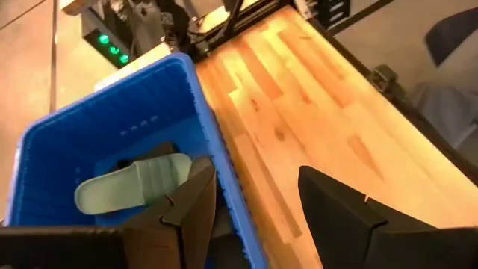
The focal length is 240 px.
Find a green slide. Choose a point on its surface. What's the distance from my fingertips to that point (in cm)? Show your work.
Where the fingertips would meet: pixel (263, 179), depth ≈ 11.0 cm
Green slide: pixel (134, 183), depth ≈ 56.3 cm
Forward = object depth − fingertip depth = 56.3 − 11.0 = 45.3 cm
Right of the fingertips ≈ -25.8 cm
Down from the fingertips ≈ 9.0 cm
Distance = √(forward² + right² + down²) = √(45.3² + (-25.8)² + 9.0²) = 52.9 cm
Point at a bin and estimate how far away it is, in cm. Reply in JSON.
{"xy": [89, 128], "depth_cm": 60.6}
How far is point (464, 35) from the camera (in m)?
0.843
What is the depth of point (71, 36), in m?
2.995
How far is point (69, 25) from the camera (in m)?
3.163
